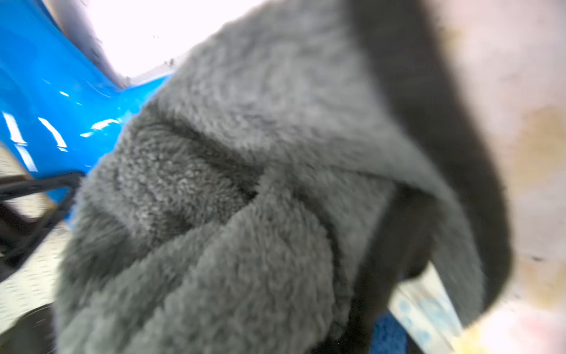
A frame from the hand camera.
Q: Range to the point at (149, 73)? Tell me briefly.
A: Looking through the camera, the point at (149, 73) is about 141 mm away.
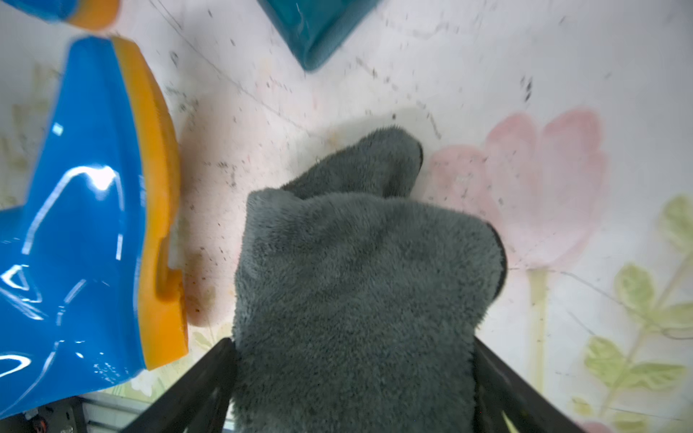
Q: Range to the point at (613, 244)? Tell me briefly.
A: Looking through the camera, the point at (613, 244) is about 157 mm away.
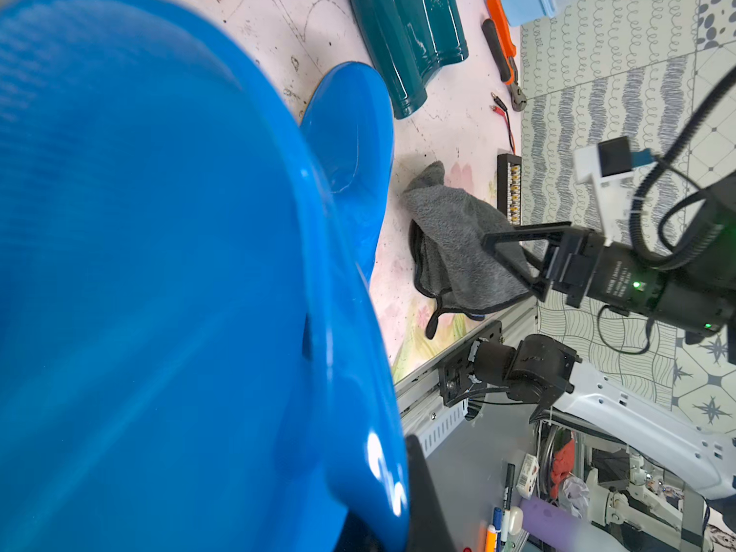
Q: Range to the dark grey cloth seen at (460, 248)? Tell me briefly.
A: Looking through the camera, the dark grey cloth seen at (460, 248) is about 347 mm away.
